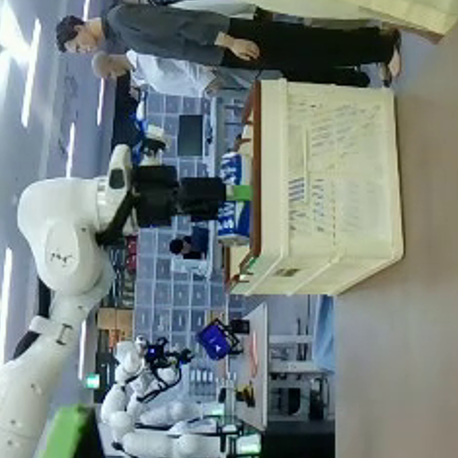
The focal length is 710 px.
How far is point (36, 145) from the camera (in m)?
5.639
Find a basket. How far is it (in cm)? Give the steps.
Location: (326, 197)
Edge pixels: (259, 186), (399, 199)
Apparent span = sqrt((399 - 259)^2 + (199 - 186)^2) = 141 px
Actual span: about 19.4 cm
Depth = focal length * actual span / apparent span = 710 * 19.4 / 141 = 97.7 cm
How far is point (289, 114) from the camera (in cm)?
95.6
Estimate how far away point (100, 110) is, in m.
5.985
